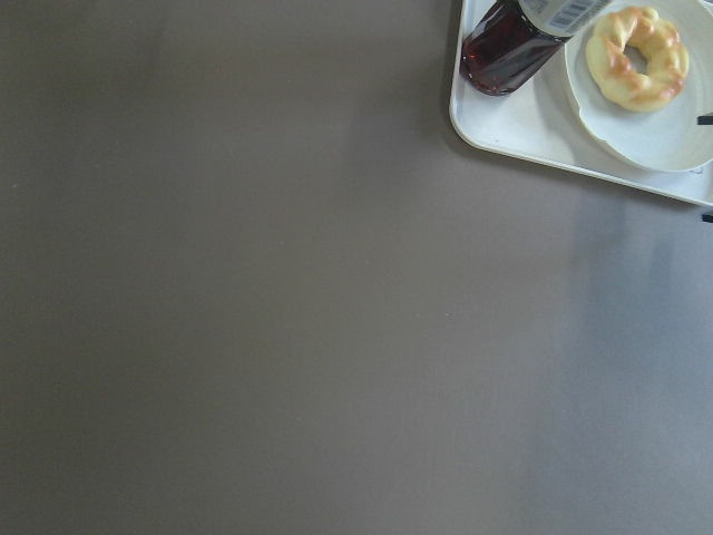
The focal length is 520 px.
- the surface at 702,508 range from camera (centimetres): 47.2
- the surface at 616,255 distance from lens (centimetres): 48.6
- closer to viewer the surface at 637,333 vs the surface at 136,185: surface at 136,185
